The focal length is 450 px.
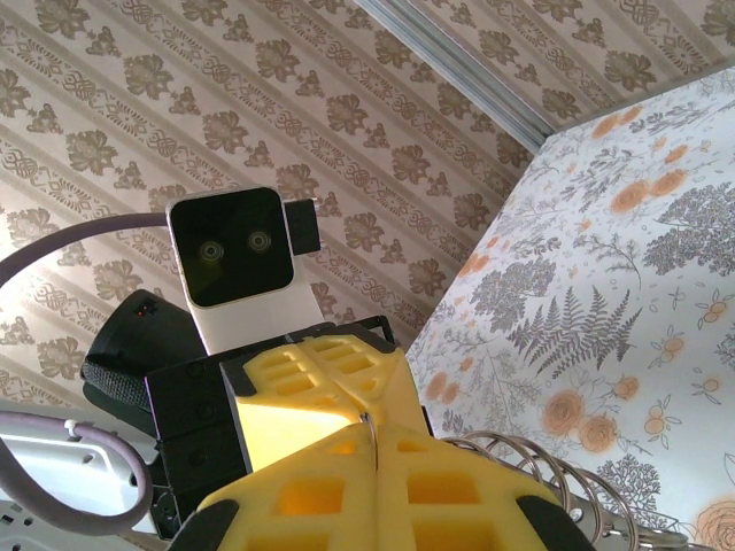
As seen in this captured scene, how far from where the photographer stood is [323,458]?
0.247 ft

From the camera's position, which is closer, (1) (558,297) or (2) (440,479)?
(2) (440,479)

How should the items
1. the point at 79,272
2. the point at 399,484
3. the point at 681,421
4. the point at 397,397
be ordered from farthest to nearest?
the point at 79,272
the point at 681,421
the point at 397,397
the point at 399,484

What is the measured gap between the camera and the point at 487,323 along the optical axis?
550 mm

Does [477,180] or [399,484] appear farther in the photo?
[477,180]

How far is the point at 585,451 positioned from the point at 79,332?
2.274 feet

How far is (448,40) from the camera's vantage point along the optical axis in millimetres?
737

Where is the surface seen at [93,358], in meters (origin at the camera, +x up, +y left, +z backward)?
(-0.041, 0.137, -0.219)

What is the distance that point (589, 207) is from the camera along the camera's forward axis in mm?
509

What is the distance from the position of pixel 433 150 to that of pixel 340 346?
0.682 metres

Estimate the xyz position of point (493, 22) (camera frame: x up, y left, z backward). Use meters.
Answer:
(0.370, -0.179, -0.651)

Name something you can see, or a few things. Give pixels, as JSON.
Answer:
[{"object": "metal coil", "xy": [540, 465]}]

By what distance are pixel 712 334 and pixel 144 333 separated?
0.349 metres

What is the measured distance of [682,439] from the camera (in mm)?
271

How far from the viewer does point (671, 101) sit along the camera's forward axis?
493 millimetres

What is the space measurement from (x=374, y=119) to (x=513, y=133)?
0.827 feet

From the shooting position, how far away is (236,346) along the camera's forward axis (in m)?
0.172

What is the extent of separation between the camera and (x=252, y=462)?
0.115 meters
